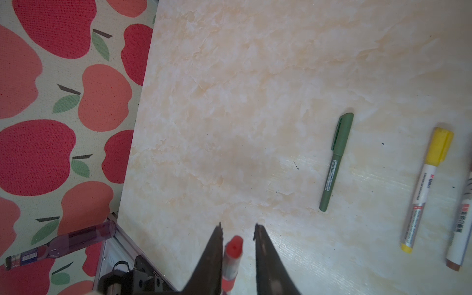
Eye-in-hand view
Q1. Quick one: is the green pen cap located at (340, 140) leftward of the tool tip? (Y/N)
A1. N

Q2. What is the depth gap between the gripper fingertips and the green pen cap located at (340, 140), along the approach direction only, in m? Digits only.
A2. 0.146

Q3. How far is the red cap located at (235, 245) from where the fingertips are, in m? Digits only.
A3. 0.007

